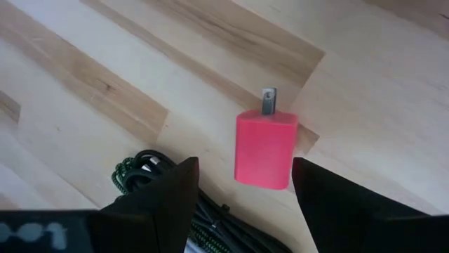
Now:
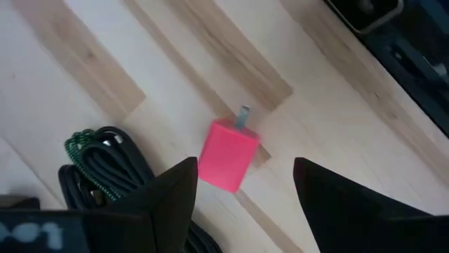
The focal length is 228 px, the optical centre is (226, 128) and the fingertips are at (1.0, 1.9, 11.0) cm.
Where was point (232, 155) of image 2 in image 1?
[268, 147]
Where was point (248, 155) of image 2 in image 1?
[288, 143]
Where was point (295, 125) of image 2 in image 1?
[338, 92]
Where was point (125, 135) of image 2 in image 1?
[159, 154]
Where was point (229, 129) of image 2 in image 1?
[257, 120]
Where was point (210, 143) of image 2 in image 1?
[239, 141]
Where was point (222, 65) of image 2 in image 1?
[234, 51]
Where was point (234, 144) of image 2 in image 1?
[267, 134]
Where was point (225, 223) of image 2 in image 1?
[287, 221]
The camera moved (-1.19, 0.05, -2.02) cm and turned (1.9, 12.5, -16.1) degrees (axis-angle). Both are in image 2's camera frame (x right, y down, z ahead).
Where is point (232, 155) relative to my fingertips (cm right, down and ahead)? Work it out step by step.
Same point in image 1: (268, 147)
Lens distortion: small
With the camera's turn undone = (268, 147) rotated by (-1.9, -12.5, 16.1) degrees = (211, 158)
Shift in x = 211 - 232 = -21 px
Pixels from centre = 211 - 226 = -15 px
Depth = (focal length * move right - pixels from centre * move ahead) / shift = (228 * (-1.19) - (-15) * (-2.02)) / (-21) = (-271.32 - 30.3) / (-21) = -301.62 / (-21) = 14.4 cm
Right of the camera = (x - centre x) * depth / focal length = (232 - 226) * 14.4 / 228 = 0.4 cm
Down from the camera = (y - centre y) * depth / focal length = (155 - 128) * 14.4 / 228 = 1.7 cm
Offset = (right, down, depth) - fingertips = (0.4, 1.7, 14.4) - (1.0, 1.9, 11.0) = (-0.6, -0.2, 3.4) cm
Between the fingers? no
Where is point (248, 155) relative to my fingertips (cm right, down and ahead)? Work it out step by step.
Same point in image 1: (288, 143)
Lens distortion: small
With the camera's turn undone = (288, 143) rotated by (-1.9, -12.5, 16.1) degrees = (230, 159)
Shift in x = 230 - 248 = -18 px
Pixels from centre = 230 - 226 = 4 px
Depth = (focal length * move right - pixels from centre * move ahead) / shift = (228 * (-1.19) - 4 * (-2.02)) / (-18) = (-271.32 - (-8.08)) / (-18) = -263.24 / (-18) = 14.6 cm
Right of the camera = (x - centre x) * depth / focal length = (248 - 226) * 14.6 / 228 = 1.4 cm
Down from the camera = (y - centre y) * depth / focal length = (155 - 128) * 14.6 / 228 = 1.7 cm
Offset = (right, down, depth) - fingertips = (1.4, 1.7, 14.6) - (1.0, 1.9, 11.0) = (0.4, -0.2, 3.6) cm
Between the fingers? no
